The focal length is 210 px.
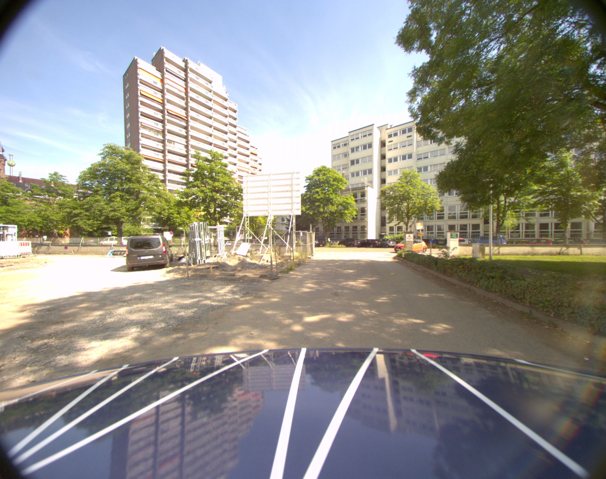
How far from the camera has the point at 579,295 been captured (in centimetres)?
316

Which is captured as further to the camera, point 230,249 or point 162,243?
point 230,249

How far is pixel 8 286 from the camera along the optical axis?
8102 mm

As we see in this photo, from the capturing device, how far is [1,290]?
743cm

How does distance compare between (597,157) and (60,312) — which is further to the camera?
(597,157)

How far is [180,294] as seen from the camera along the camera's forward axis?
6872 millimetres

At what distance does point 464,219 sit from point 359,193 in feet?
66.2

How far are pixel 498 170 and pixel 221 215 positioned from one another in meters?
22.7

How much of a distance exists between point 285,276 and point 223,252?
10.1 m

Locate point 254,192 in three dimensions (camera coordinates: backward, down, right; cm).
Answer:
(-1789, -415, -417)

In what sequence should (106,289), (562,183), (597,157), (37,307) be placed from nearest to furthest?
(37,307) < (106,289) < (597,157) < (562,183)

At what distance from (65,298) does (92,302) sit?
3.98ft

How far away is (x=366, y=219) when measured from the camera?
4262cm

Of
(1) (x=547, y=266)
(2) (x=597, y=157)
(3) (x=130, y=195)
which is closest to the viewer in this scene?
(2) (x=597, y=157)

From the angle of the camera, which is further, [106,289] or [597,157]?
[597,157]

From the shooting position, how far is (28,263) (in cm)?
1475

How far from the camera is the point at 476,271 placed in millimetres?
5694

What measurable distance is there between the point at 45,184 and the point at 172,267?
100 ft

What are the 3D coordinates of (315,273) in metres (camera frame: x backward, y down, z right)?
(-10.28, 1.52, 0.57)

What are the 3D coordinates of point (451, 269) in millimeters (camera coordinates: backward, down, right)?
(-6962, 901, 4830)

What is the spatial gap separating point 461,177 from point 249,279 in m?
8.53

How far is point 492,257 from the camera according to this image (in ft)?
48.8

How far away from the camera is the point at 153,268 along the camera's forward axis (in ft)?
41.9
